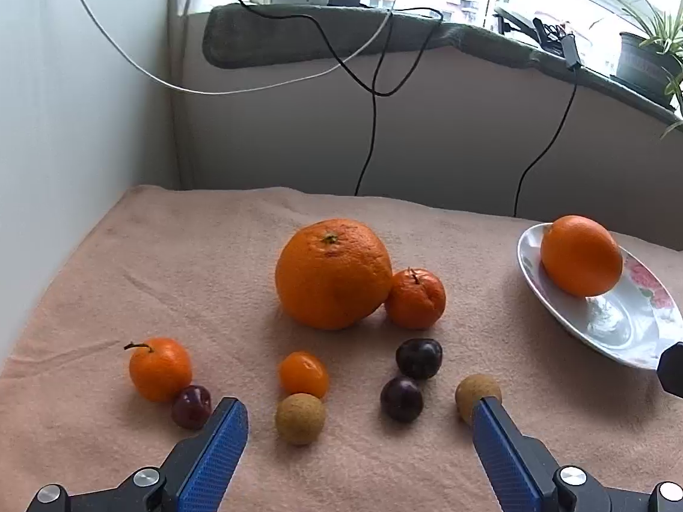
Which horizontal direction in the frame leads the flowered plate at pixel x=635, y=321 to the large rough-skinned orange at pixel x=335, y=272? left
Given a maximum jaw aperture of 20cm, is the large rough-skinned orange at pixel x=335, y=272 too wide to be grasped between the jaws? Yes or no? No.
